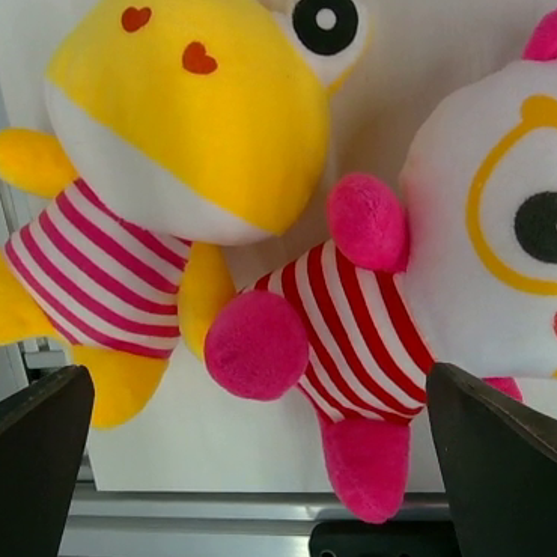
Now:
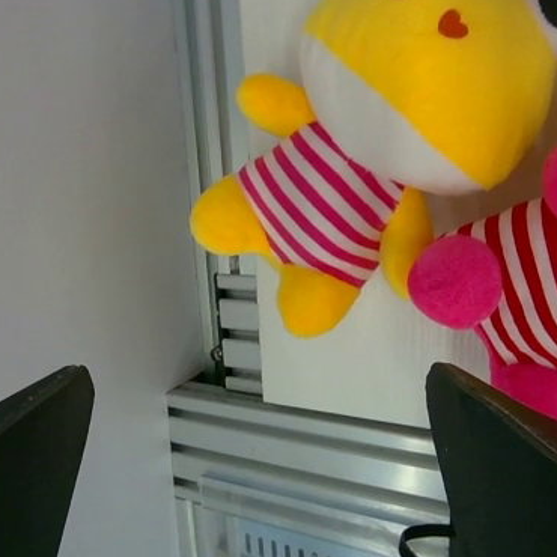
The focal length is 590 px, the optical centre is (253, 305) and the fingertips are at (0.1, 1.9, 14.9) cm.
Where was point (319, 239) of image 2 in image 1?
[104, 313]
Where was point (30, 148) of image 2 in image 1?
out of view
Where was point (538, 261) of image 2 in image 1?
[339, 310]
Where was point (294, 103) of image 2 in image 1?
[53, 158]
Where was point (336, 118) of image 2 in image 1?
[96, 173]
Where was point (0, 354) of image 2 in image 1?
out of view
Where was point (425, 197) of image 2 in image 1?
[219, 250]
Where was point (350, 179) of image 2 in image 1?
[125, 242]
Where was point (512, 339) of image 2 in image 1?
[333, 396]
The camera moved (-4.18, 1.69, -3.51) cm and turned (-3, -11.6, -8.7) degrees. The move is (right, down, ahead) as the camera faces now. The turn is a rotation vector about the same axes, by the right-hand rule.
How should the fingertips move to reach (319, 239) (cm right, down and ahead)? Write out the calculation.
Match in image 1: (104, 313)
Lens distortion: small
With the camera's turn undone = (104, 313) rotated by (3, 11.6, 8.7) degrees = (229, 269)
Disparity in x = 229 - 319 = -90 px
Pixels from centre = 229 - 253 = -24 px
Depth = (focal length × move right - pixels from centre × move ahead) / disparity = (590 × (-4.18) - (-24) × (-3.51)) / (-90) = (-2466.2 - 84.24) / (-90) = -2550.44 / (-90) = 28.3 cm
Right of the camera = (x - centre x) × depth / focal length = (319 - 253) × 28.3 / 590 = 3.2 cm
Down from the camera = (y - centre y) × depth / focal length = (239 - 305) × 28.3 / 590 = -3.2 cm
Offset = (right, down, depth) - fingertips = (3.2, -3.2, 28.3) - (0.1, 1.9, 14.9) = (3.1, -5.1, 13.4) cm
Between the fingers? no
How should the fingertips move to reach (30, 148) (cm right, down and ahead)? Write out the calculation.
Match in image 1: out of view, so can't triangulate
Estimated depth ≈ 32.7 cm
Right of the camera = (x - centre x) × depth / focal length = (30 - 253) × 32.7 / 590 = -12.4 cm
Down from the camera = (y - centre y) × depth / focal length = (148 - 305) × 32.7 / 590 = -8.7 cm
Offset = (right, down, depth) - fingertips = (-12.4, -8.7, 32.7) - (0.1, 1.9, 14.9) = (-12.5, -10.6, 17.8) cm
Between the fingers? no
